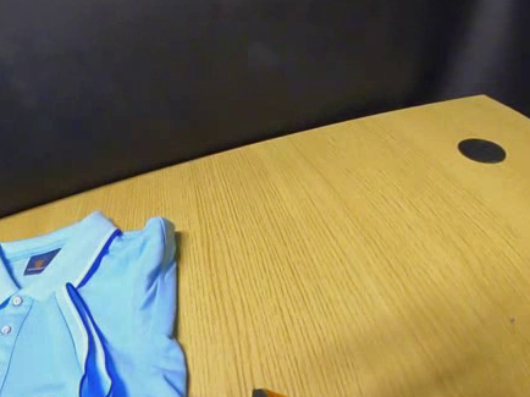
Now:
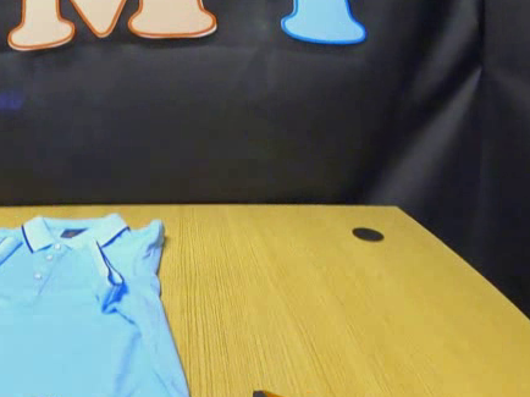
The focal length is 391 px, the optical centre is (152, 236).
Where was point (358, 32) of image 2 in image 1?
out of view
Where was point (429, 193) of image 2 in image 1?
[512, 69]
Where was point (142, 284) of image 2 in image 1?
[155, 369]
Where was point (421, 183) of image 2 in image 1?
[499, 58]
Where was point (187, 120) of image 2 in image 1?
[155, 38]
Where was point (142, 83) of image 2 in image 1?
[63, 6]
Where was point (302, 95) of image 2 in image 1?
out of view
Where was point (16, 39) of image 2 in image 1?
out of view
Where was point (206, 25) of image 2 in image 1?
out of view
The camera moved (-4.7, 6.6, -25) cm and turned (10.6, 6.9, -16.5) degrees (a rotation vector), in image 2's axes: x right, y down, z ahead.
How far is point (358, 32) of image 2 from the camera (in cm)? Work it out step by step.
Same point in image 1: out of view, so can't triangulate
Depth by eye ≈ 56.9 cm
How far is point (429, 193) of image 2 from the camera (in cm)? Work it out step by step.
Same point in image 1: (512, 69)
Lens distortion: too large to triangulate
Depth by eye ≈ 73.5 cm
